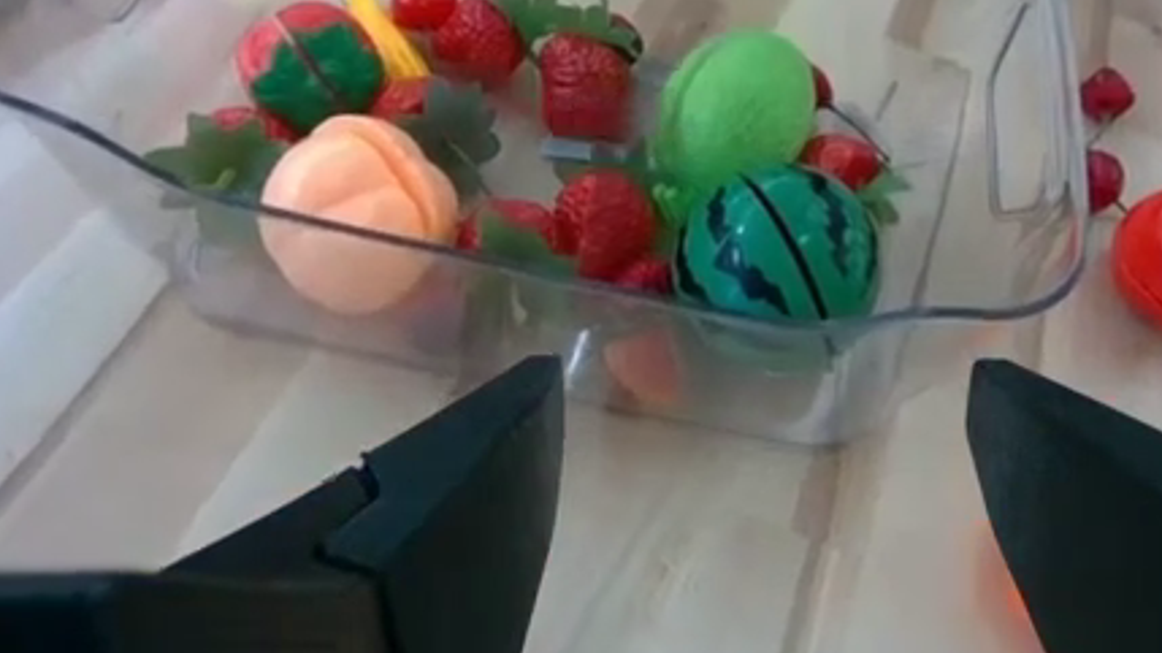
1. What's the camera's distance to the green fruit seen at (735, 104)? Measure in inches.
11.2 in
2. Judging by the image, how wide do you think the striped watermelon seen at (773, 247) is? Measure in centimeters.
5.7 cm
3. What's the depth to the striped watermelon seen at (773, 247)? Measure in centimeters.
23.7 cm
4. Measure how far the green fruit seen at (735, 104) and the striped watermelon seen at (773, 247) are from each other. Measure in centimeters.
6.7 cm
